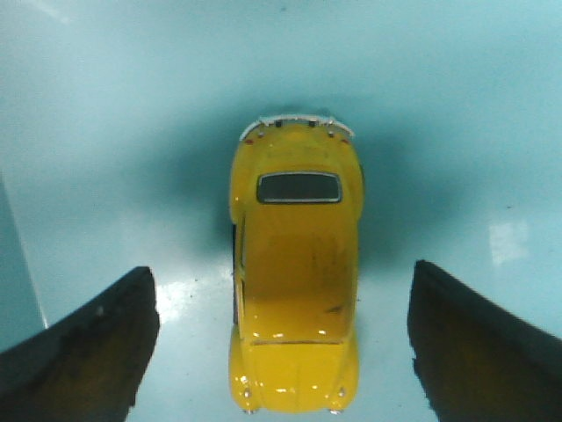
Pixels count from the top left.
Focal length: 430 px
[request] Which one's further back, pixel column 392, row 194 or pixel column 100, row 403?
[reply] Pixel column 392, row 194.
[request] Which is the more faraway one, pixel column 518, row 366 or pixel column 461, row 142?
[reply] Pixel column 461, row 142.
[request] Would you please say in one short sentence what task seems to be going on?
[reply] The gripper seems to be lining up to pick up a toy car.
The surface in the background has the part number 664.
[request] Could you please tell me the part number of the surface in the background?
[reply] Part number 664
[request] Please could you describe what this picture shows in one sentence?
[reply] A yellow toy car, seen from above, sits on a pale blue surface between two dark, blurry gripper fingers.
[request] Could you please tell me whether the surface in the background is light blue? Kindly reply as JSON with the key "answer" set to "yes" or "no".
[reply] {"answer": "yes"}
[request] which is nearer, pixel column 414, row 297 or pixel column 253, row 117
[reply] Pixel column 414, row 297.
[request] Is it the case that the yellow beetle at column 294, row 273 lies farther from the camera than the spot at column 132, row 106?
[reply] No.
